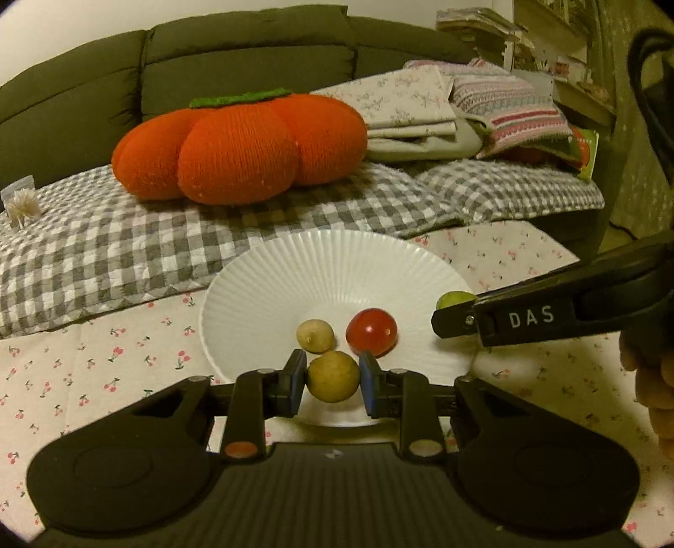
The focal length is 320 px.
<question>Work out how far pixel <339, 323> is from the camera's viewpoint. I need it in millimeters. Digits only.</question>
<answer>260</answer>
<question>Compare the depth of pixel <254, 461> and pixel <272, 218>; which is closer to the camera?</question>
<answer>pixel <254, 461></answer>
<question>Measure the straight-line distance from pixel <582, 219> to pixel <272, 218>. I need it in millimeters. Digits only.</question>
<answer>711</answer>
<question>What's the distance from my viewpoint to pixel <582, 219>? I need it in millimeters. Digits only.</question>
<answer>565</answer>
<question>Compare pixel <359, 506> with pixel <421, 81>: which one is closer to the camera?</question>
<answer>pixel <359, 506></answer>
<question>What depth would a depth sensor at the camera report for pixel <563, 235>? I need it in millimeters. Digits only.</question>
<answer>553</answer>
